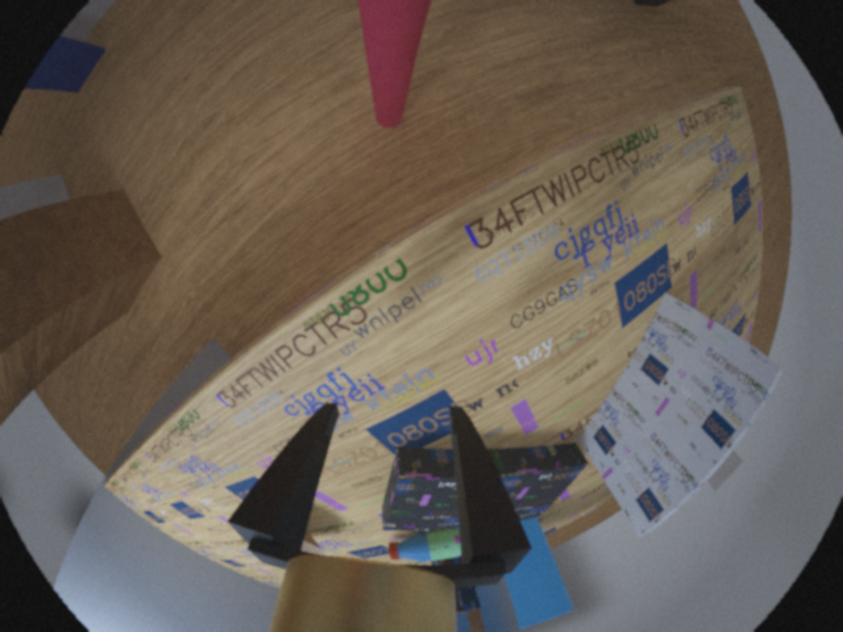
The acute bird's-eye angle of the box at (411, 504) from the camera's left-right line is 12°.
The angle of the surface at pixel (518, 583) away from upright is 0°.
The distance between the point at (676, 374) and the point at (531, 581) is 34.4 cm.
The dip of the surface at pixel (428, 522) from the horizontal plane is 0°.
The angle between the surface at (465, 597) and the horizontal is 90°.
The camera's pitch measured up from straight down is 25°.
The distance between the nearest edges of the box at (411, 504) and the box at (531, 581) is 5.8 cm.
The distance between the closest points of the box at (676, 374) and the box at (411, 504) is 0.8 cm.
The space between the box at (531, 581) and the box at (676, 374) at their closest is 17.9 cm.
